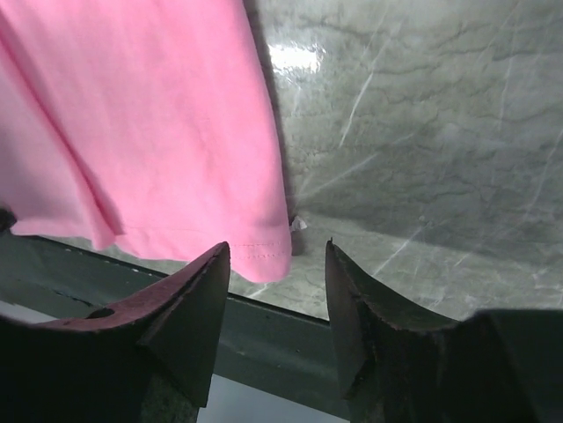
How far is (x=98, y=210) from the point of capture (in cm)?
20.8

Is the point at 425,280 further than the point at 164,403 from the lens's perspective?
Yes

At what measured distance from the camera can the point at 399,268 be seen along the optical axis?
0.557 ft

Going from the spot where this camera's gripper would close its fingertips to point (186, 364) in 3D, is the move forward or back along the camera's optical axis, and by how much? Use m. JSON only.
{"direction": "back", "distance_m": 0.060}

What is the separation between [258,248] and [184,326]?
87mm

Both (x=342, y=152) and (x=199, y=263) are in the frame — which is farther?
(x=342, y=152)

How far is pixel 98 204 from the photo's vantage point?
0.682 ft

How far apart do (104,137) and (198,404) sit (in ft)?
0.469

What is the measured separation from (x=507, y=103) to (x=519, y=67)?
0.011 m

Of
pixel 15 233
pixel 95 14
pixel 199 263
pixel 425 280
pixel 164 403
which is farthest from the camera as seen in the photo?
pixel 15 233

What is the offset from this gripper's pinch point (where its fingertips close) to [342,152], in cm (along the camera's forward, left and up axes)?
(-0.7, -2.8, 4.2)

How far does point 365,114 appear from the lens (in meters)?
0.130

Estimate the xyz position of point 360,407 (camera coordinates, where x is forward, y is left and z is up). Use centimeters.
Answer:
(7.8, -1.6, -4.5)

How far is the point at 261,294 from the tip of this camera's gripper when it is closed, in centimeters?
8.1

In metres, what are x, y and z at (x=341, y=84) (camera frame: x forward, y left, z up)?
(0.127, -0.020, 0.046)

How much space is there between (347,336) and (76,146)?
0.179 metres

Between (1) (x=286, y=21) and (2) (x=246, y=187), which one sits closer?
(1) (x=286, y=21)

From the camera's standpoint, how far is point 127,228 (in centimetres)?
21.4

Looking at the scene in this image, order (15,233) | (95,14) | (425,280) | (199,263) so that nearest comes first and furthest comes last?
(199,263), (95,14), (425,280), (15,233)

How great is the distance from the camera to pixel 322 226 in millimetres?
170

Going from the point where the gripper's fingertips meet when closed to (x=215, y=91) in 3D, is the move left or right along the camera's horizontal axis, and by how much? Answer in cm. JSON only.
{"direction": "left", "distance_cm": 2.4}

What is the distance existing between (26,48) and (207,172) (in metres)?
0.100

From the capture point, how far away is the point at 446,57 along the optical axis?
11.0 cm

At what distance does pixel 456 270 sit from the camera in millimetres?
159

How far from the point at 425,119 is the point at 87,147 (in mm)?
172

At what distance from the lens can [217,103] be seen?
14.5 cm

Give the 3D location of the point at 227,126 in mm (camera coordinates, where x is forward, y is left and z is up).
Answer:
(150, 27, 36)
